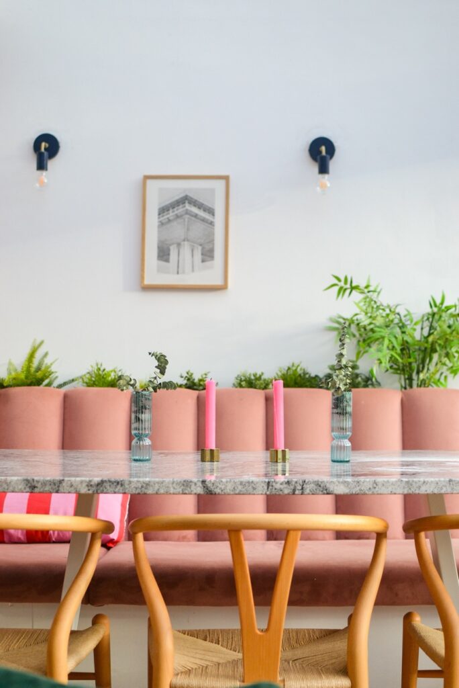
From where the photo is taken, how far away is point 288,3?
371cm

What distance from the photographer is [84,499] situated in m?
1.89

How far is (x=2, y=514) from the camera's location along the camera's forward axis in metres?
1.27

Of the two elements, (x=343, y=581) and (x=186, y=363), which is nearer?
(x=343, y=581)

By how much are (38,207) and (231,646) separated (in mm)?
2691

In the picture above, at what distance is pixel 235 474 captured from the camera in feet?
5.02

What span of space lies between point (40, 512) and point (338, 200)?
6.60ft

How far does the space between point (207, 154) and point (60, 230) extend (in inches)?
31.8

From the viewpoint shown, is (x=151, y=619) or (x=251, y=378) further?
(x=251, y=378)

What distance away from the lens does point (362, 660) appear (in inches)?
50.9

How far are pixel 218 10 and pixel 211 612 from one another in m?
2.84

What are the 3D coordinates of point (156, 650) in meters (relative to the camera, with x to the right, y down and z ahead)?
(-0.12, 0.52, 1.27)

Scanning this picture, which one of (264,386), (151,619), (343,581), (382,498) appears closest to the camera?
(151,619)

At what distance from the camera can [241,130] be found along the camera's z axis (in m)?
3.68

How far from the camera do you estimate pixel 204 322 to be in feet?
11.8

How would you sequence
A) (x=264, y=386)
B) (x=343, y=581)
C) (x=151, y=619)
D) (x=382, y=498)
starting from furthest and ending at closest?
(x=264, y=386), (x=382, y=498), (x=343, y=581), (x=151, y=619)

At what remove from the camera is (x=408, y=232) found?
11.9 feet

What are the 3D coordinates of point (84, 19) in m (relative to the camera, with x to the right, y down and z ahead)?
(-0.72, -1.61, 3.73)

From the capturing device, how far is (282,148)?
366 centimetres

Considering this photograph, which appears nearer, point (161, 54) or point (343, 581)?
point (343, 581)

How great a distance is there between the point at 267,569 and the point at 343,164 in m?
2.10

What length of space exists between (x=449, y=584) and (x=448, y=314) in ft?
5.82

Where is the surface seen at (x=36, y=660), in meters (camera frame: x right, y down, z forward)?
(-0.36, 0.59, 1.41)
